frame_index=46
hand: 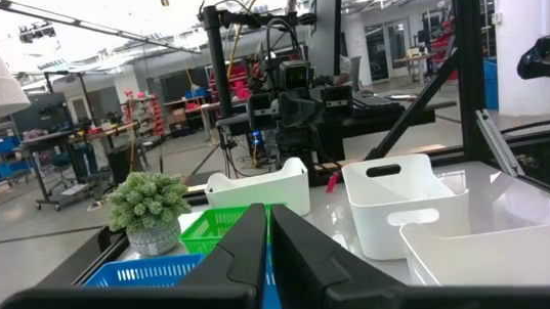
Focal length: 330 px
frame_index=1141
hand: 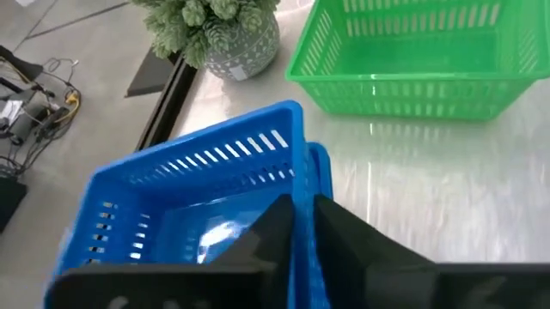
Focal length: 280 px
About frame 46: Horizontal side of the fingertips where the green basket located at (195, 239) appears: left
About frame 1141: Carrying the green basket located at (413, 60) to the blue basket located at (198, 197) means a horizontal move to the left in the frame.
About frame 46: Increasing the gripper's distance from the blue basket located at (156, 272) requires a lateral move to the right.
